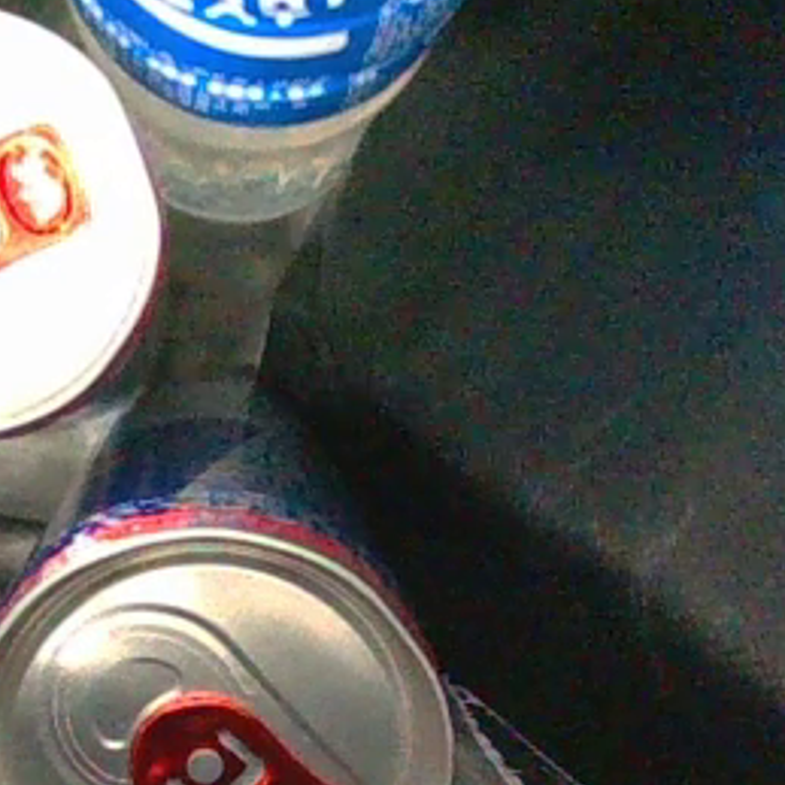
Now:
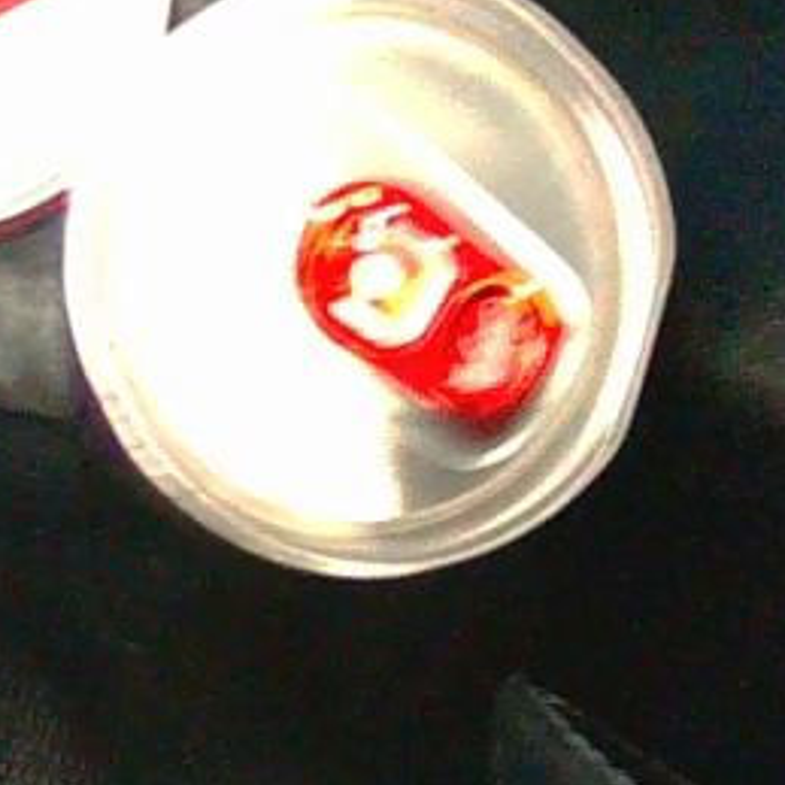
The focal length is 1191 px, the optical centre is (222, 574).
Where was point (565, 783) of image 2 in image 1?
on the gripper
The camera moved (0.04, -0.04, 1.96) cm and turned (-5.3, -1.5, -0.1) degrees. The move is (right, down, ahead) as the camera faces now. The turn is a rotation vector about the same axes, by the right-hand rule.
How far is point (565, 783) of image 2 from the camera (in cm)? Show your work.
In image 1: it moves with the camera, so can't triangulate
Depth by eye ~ 12.6 cm
